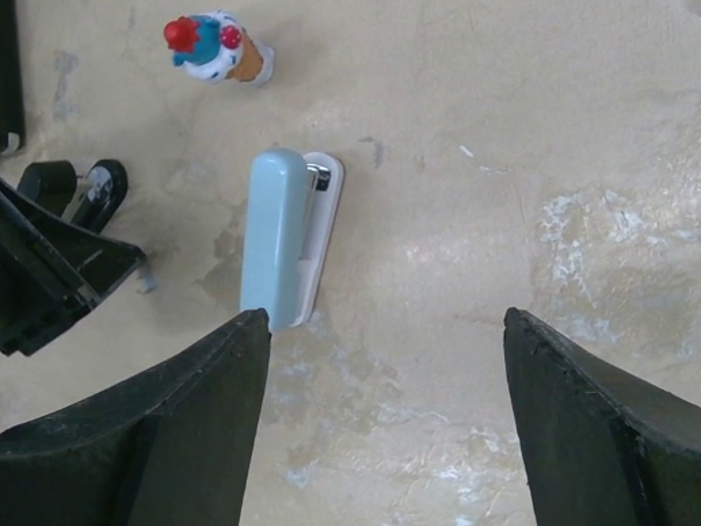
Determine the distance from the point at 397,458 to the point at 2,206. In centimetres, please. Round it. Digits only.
26
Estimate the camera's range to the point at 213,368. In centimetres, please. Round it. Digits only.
11
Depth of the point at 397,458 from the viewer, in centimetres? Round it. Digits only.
34
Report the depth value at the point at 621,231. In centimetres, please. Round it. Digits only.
27
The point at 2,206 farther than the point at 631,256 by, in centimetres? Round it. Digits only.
6
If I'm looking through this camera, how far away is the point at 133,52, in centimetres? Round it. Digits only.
44
